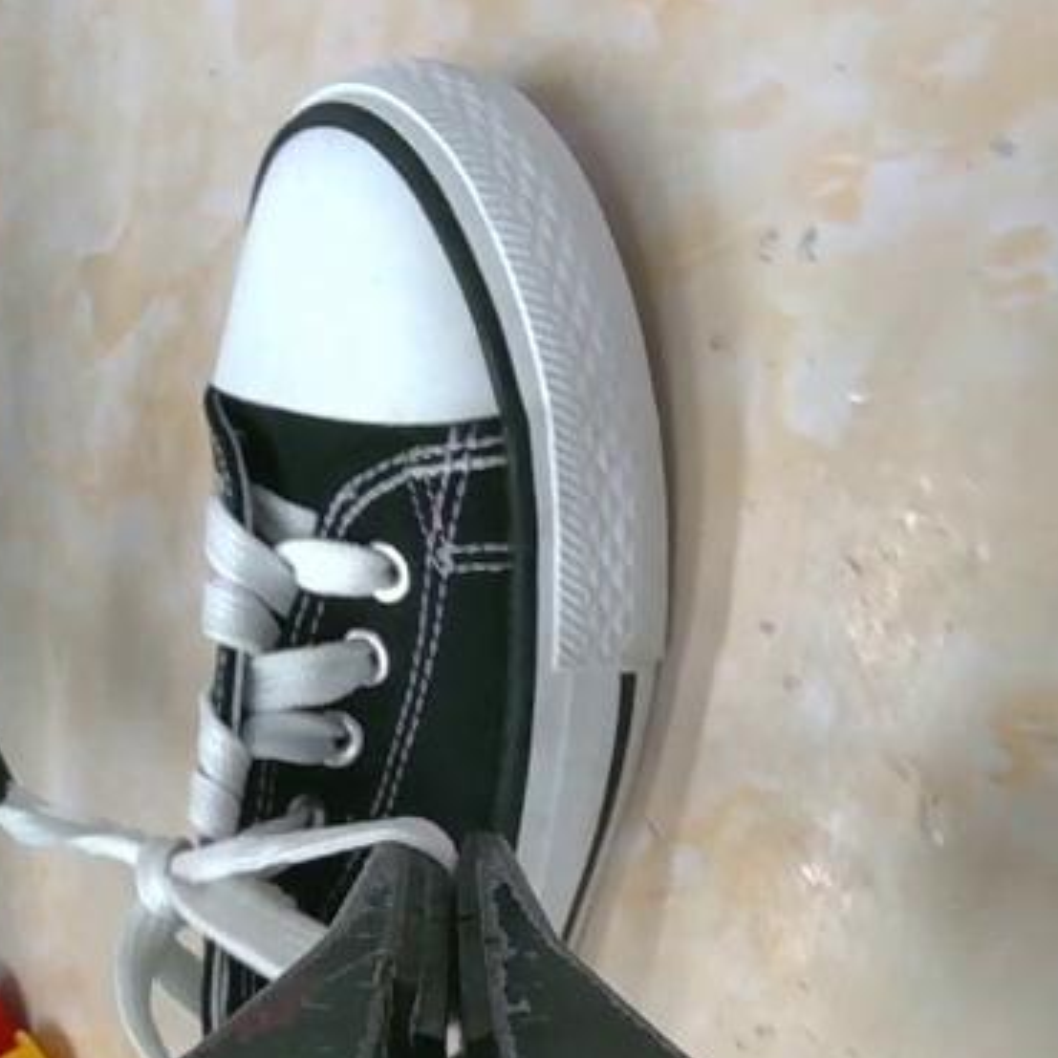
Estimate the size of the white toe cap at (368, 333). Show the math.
True size ≈ 3.6 cm
Edges: (349, 420), (403, 180)
Size in pixels = √((403 - 349)² + (420 - 180)²) = 246 px
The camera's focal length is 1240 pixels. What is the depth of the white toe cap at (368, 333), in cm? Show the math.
Depth = focal length × true size / size in pixels = 1240 × 3.6 / 246 = 18.1 cm
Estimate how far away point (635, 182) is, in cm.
19.5
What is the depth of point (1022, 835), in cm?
15.7
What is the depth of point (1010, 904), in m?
0.16
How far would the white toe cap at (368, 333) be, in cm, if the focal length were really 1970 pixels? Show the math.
Depth = focal length × true size / size in pixels = 1970 × 3.6 / 246 = 28.8 cm
